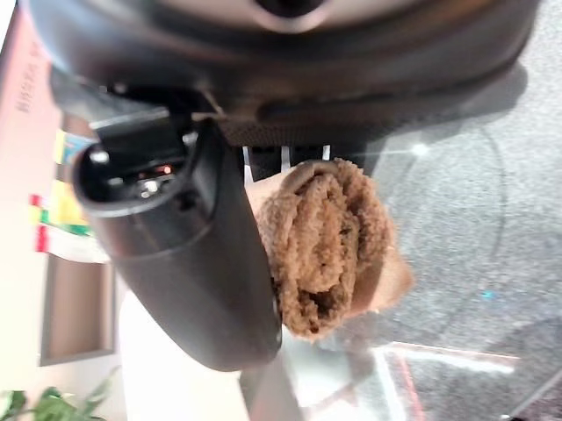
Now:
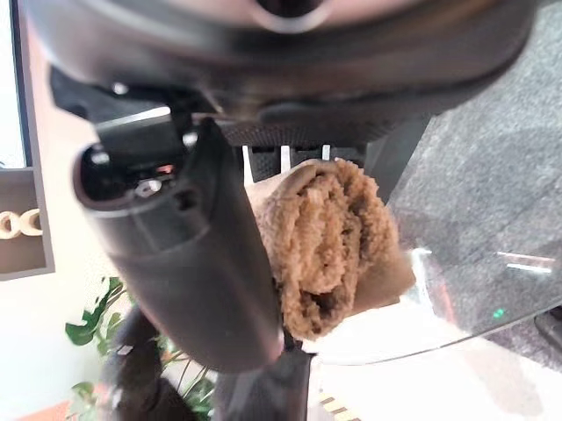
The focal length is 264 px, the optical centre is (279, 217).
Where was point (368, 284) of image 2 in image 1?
moved
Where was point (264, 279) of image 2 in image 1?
on the gripper
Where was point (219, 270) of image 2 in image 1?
on the gripper
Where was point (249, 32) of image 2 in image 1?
on the gripper
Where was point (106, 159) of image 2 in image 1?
on the gripper
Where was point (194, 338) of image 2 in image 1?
on the gripper
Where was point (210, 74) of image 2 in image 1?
on the gripper
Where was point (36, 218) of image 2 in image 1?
out of view
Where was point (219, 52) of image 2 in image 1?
on the gripper
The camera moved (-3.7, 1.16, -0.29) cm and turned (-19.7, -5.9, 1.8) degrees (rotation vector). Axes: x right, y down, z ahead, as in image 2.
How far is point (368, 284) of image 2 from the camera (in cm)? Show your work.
Same point in image 1: it moved, so can't triangulate
Depth by eye ≈ 10.2 cm
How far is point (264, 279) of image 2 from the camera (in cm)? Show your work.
Same point in image 1: it moves with the camera, so can't triangulate
Depth by eye ≈ 8.1 cm
